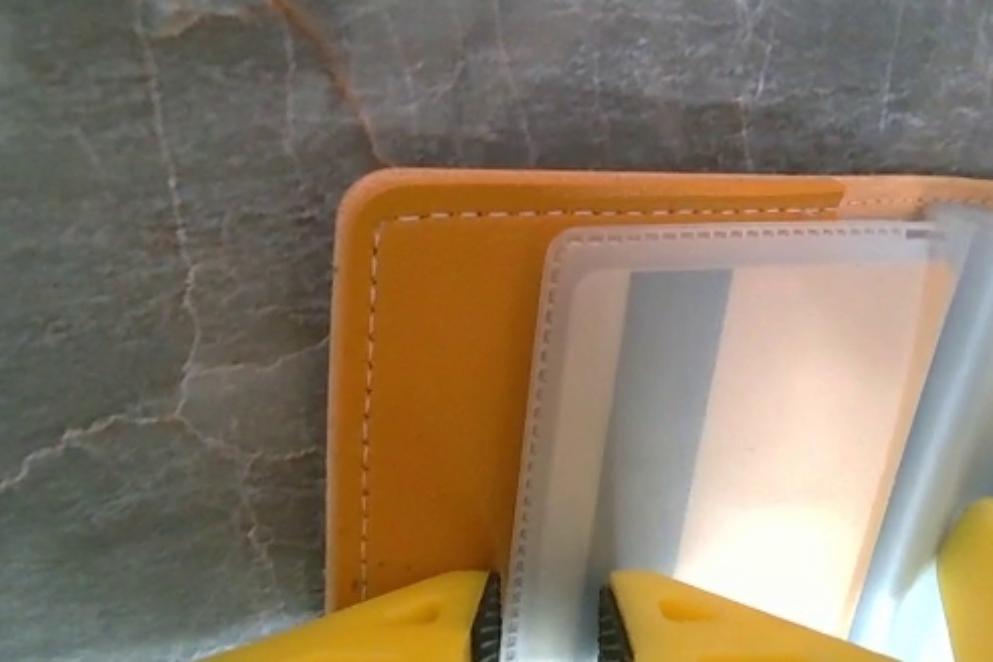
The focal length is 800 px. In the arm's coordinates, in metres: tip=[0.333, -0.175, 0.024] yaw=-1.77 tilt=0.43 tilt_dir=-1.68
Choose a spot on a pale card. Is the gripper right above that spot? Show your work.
Pale card: at (681, 372)
Spot straight below the gripper: (547, 604)
Error right in the picture ≈ 0.017 m
Error up in the picture ≈ 0.027 m
Picture right, in the arm's axes = (cos(yaw), sin(yaw)) = (cos(-1.77), sin(-1.77)) = (-0.198, -0.980)
Picture up, in the arm's axes = (-sin(yaw), cos(yaw)) = (0.980, -0.198)
Move = error right × picture right + error up × picture up = 0.017 × (-0.198, -0.980) + 0.027 × (0.980, -0.198) = (0.023, -0.022) m
Target = tip + move = (0.333, -0.175) + (0.023, -0.022) = (0.356, -0.197) m
Distance to move = √(0.023² + (-0.022)²) = 0.032 m
Lined up (within 0.02 m)? 0.032 ≥ 0.02, so no
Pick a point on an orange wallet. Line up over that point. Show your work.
Orange wallet: at (438, 392)
Spot straight below the gripper: (547, 604)
Error right in the picture ≈ -0.010 m
Error up in the picture ≈ 0.029 m
Picture right, in the arm's axes = (cos(yaw), sin(yaw)) = (cos(-1.77), sin(-1.77)) = (-0.198, -0.980)
Picture up, in the arm's axes = (-sin(yaw), cos(yaw)) = (0.980, -0.198)
Move = error right × picture right + error up × picture up = -0.010 × (-0.198, -0.980) + 0.029 × (0.980, -0.198) = (0.030, 0.004) m
Target = tip + move = (0.333, -0.175) + (0.030, 0.004) = (0.363, -0.171) m
Distance to move = √(0.030² + 0.004²) = 0.030 m
Lined up before moving (within 0.02 m)? 0.030 ≥ 0.02, so no
